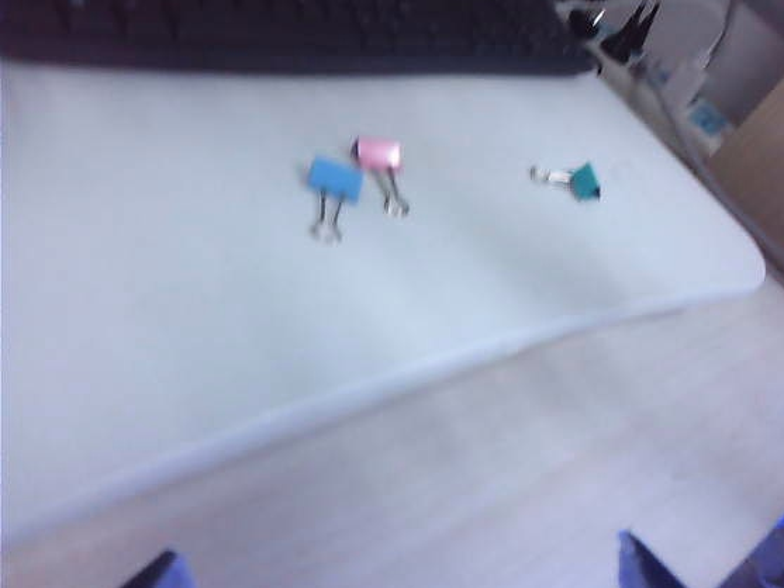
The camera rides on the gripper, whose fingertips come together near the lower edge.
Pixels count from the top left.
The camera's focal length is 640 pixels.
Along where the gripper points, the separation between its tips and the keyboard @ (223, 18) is 30.3 cm.
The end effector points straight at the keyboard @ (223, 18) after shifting 12.0 cm to the left and 4.8 cm up.
